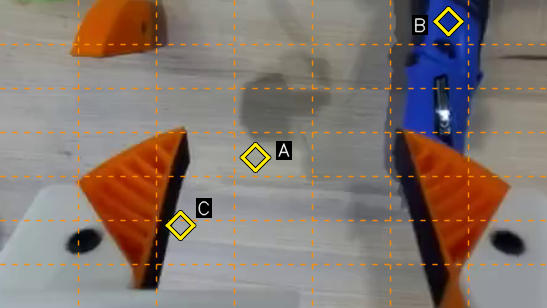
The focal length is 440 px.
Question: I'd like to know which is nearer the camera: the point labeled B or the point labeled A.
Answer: the point labeled B

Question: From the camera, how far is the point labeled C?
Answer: about 39.6 centimeters

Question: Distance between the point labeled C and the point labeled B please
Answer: about 27.3 centimeters

